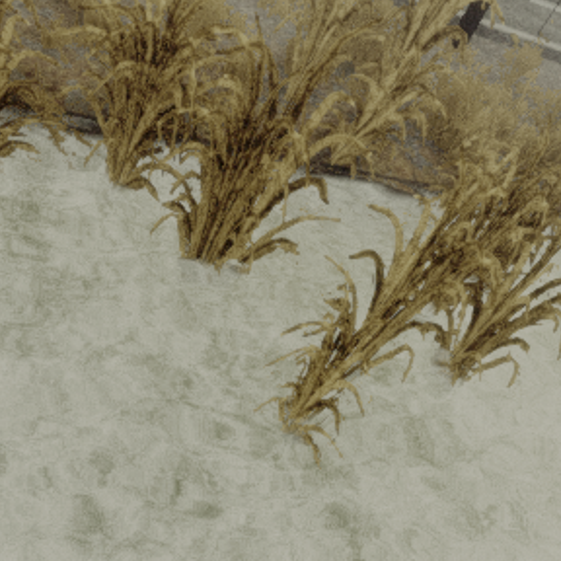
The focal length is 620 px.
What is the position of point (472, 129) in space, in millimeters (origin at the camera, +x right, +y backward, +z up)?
(1792, -6401, 1336)

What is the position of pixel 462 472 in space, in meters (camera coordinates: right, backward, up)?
(1.29, -4.31, -1.38)

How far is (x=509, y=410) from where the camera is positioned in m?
5.00

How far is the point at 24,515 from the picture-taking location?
115 inches

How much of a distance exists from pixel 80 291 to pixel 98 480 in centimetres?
142

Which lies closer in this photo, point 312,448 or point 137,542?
point 137,542

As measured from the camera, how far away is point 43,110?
15.0 feet

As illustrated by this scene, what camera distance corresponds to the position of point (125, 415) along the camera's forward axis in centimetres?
359

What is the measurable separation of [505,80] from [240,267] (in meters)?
5.37

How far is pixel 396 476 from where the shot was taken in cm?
405

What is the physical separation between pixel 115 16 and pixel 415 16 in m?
2.96

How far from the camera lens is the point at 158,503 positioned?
10.7 feet

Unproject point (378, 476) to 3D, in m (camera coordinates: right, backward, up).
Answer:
(0.65, -3.99, -1.31)

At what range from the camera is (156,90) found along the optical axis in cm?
413

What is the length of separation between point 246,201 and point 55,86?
2.09 m

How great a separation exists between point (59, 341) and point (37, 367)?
25 centimetres

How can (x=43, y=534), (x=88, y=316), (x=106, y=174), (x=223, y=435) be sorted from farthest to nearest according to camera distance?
(x=106, y=174) → (x=88, y=316) → (x=223, y=435) → (x=43, y=534)

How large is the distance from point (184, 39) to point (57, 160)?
168 cm

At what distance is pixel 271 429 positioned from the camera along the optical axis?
12.9 ft

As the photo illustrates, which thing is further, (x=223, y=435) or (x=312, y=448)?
(x=223, y=435)

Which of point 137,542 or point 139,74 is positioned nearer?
point 137,542

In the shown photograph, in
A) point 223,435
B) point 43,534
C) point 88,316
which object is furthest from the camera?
point 88,316

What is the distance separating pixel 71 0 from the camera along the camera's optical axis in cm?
560
